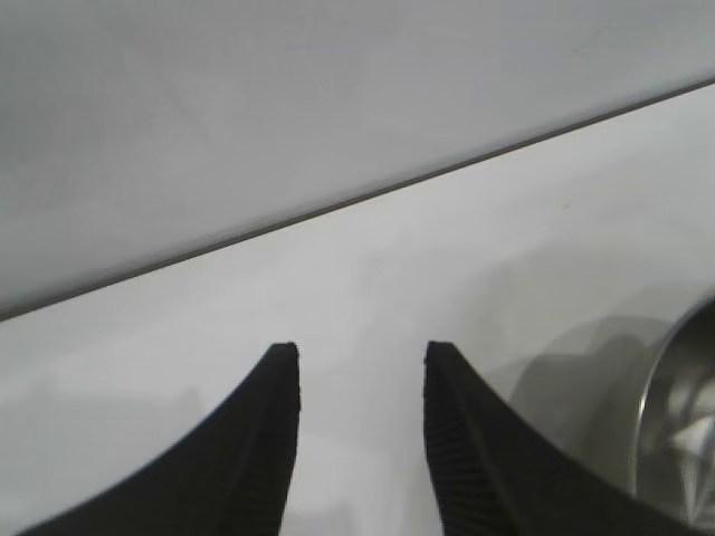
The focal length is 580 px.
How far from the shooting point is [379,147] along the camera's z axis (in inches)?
12.14

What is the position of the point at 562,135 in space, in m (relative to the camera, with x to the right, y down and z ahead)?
(0.137, -0.081, 0.402)

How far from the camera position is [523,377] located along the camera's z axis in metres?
0.32

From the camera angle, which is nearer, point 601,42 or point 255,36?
point 255,36

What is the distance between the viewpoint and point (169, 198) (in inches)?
10.18

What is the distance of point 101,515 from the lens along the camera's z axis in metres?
0.06

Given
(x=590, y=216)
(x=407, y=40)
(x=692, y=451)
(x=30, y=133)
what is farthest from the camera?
(x=590, y=216)

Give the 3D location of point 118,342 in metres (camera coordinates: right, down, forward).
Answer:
(-0.116, 0.042, 0.273)

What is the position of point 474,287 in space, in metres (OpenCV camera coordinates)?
(0.064, 0.020, 0.338)

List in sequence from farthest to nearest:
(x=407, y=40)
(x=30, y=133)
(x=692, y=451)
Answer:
(x=692, y=451), (x=407, y=40), (x=30, y=133)

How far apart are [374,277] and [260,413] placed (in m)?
0.23

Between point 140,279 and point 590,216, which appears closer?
point 140,279

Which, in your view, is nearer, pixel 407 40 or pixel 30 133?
pixel 30 133

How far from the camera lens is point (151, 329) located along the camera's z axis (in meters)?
0.28

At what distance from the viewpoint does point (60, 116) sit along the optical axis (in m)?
0.19

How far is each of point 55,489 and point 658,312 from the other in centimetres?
33.6

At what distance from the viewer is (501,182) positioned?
37.3 centimetres

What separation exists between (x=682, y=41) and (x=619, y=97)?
0.05m

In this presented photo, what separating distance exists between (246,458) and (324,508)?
214 mm

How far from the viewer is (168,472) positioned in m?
0.07

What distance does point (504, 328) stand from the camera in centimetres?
33.3

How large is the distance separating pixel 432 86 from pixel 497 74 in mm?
41

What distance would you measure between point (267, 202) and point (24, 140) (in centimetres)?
12.8
